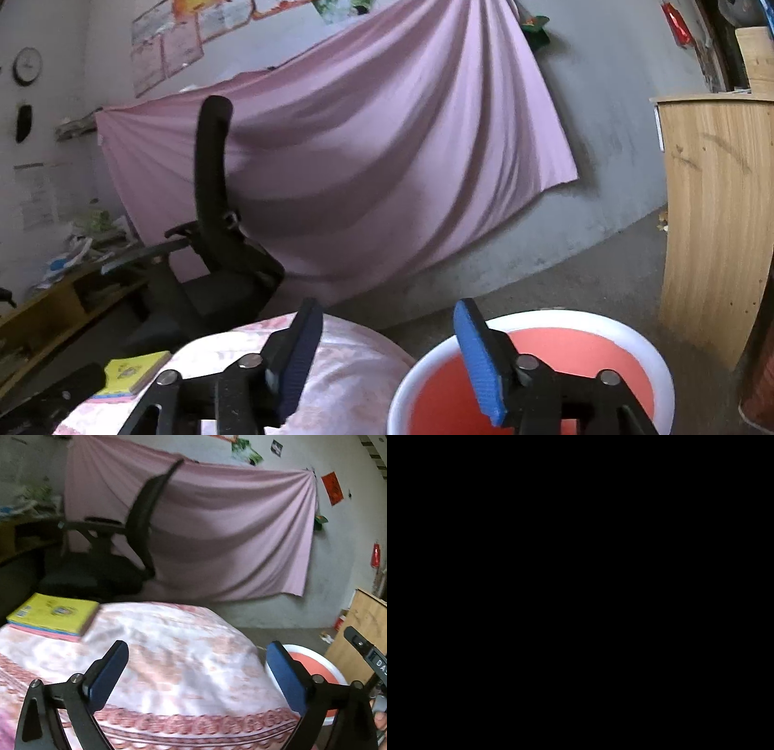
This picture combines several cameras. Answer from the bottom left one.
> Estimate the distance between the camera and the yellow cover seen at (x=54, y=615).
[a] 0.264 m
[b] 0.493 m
a
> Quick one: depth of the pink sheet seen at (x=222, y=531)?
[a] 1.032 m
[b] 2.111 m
a
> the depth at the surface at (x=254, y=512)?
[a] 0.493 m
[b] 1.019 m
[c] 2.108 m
b
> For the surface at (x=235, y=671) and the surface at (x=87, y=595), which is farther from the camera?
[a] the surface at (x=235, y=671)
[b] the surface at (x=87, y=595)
b
